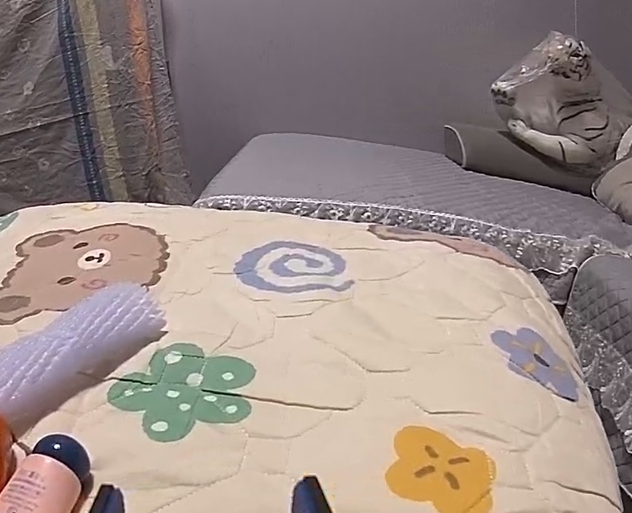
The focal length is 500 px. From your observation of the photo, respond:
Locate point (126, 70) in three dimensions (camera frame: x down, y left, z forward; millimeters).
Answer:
(-613, 548, 1398)

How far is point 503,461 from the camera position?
241 millimetres

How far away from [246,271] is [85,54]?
1.297 meters

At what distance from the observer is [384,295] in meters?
0.416

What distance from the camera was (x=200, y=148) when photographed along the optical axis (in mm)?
2031

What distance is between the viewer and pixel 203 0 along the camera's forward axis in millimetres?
1790

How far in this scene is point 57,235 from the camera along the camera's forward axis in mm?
543

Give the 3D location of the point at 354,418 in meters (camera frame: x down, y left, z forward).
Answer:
(0.092, -0.024, 0.274)

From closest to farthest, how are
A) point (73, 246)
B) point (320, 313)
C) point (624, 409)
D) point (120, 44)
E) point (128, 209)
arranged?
point (320, 313) < point (73, 246) < point (128, 209) < point (624, 409) < point (120, 44)

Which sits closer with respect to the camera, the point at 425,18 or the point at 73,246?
the point at 73,246

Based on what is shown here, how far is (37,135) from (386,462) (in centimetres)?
161.4

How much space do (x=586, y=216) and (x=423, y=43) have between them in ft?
3.062

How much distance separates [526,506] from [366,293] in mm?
235

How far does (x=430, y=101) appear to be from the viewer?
1.948 metres

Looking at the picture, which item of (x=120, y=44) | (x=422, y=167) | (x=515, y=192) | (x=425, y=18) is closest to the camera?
(x=120, y=44)

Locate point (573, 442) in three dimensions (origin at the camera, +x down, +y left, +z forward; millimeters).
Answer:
(103, -170, 267)

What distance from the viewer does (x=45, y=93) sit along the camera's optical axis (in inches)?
54.80

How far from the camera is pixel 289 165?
1.441 m

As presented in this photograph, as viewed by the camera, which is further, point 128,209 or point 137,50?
point 137,50

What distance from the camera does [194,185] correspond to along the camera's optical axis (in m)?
2.070

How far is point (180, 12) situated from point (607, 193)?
68.39 inches

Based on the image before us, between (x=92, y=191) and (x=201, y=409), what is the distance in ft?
4.714

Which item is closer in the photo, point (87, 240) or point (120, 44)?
point (87, 240)
